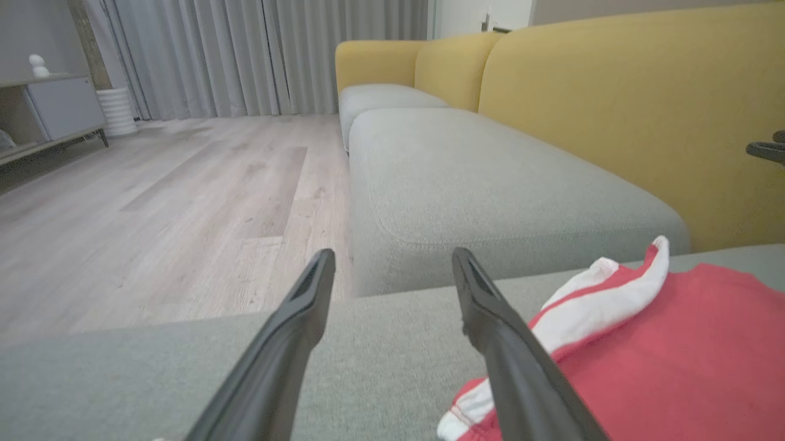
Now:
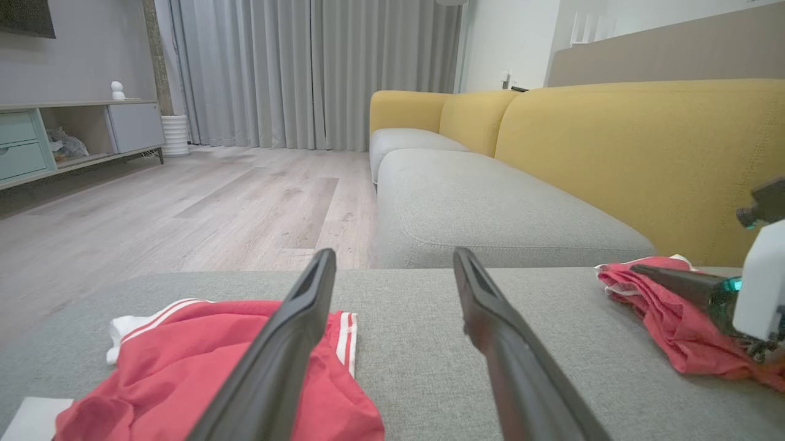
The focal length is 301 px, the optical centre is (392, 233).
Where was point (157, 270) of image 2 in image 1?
[98, 282]
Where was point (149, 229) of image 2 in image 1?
[90, 229]
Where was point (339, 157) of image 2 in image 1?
[307, 122]
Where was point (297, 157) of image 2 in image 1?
[260, 126]
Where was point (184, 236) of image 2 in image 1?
[131, 234]
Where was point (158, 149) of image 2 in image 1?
[100, 130]
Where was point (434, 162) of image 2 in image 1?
[412, 125]
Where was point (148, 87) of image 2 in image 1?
[77, 58]
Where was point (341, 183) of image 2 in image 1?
[310, 152]
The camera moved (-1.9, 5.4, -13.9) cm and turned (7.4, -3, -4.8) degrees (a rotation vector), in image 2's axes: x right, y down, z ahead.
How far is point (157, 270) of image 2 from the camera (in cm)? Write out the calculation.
Same point in image 1: (98, 282)
Lens distortion: too large to triangulate
Estimated depth ≈ 98.9 cm
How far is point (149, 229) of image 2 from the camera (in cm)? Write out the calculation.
Same point in image 1: (90, 229)
Lens distortion: too large to triangulate
Estimated depth ≈ 127.6 cm
